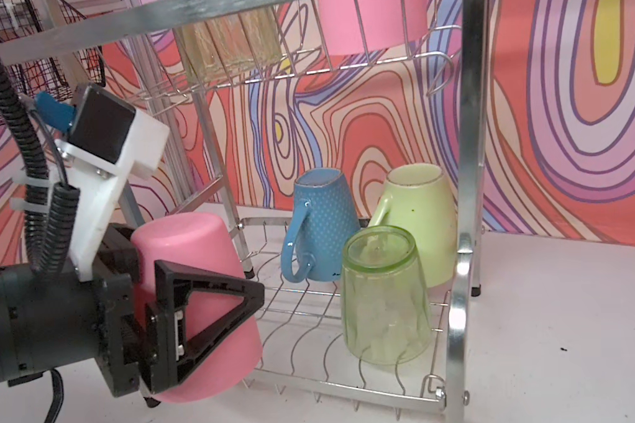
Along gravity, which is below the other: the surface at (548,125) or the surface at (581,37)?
surface at (548,125)

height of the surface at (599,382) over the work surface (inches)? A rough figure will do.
0

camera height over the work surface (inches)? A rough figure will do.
13

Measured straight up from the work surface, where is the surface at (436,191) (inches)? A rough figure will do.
6

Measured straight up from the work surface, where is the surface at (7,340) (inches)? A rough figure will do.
8

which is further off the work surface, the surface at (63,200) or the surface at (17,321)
surface at (63,200)

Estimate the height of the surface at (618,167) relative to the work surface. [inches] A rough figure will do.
3

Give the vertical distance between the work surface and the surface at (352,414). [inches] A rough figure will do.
0

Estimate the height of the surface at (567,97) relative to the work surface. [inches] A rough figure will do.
6

